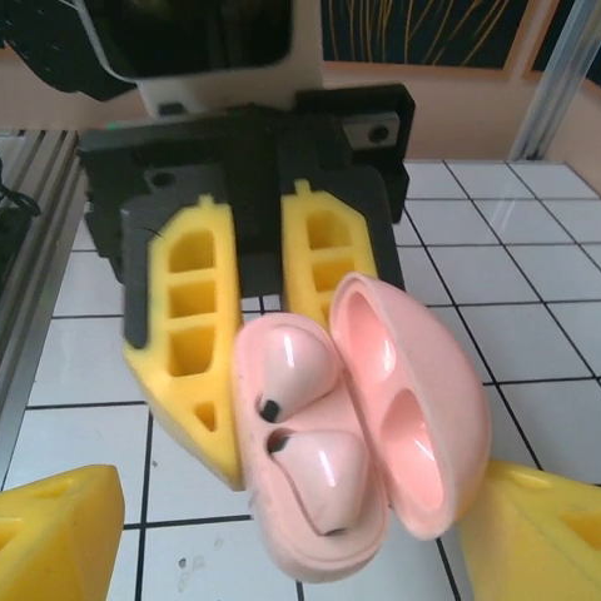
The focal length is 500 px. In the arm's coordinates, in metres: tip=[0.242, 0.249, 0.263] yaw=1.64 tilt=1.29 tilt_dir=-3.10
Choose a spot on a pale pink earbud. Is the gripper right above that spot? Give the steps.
Pale pink earbud: pixel (326, 462)
Going straight down, the gripper lands at: (284, 488)
Offset right in the picture ≈ 0.005 m
Offset up in the picture ≈ -0.006 m (as if seen from straight overhead; perspective puts the point's pixel above the landing spot)
Picture right, in the arm's axes = (cos(yaw), sin(yaw)) = (cos(1.64), sin(1.64)) = (-0.069, 0.998)
Picture up, in the arm's axes = (-sin(yaw), cos(yaw)) = (-0.998, -0.069)
Move = offset right × picture right + offset up × picture up = 0.005 × (-0.069, 0.998) + (-0.006) × (-0.998, -0.069) = (0.006, 0.005) m
Goal = tip + move = (0.242, 0.249) + (0.006, 0.005) = (0.248, 0.254) m
Length of the move = √(0.006² + 0.005²) = 0.008 m
Lined up (within 0.02 m)? 0.008 < 0.02, so yes
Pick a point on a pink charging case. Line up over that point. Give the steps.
Pink charging case: pixel (406, 395)
Going straight down, the gripper lands at: (284, 488)
Offset right in the picture ≈ 0.017 m
Offset up in the picture ≈ 0.005 m
Picture right, in the arm's axes = (cos(yaw), sin(yaw)) = (cos(1.64), sin(1.64)) = (-0.069, 0.998)
Picture up, in the arm's axes = (-sin(yaw), cos(yaw)) = (-0.998, -0.069)
Move = offset right × picture right + offset up × picture up = 0.017 × (-0.069, 0.998) + 0.005 × (-0.998, -0.069) = (-0.006, 0.017) m
Goal = tip + move = (0.242, 0.249) + (-0.006, 0.017) = (0.236, 0.266) m
Length of the move = √((-0.006)² + 0.017²) = 0.018 m
Lined up to begin with (within 0.02 m)? 0.018 < 0.02, so yes
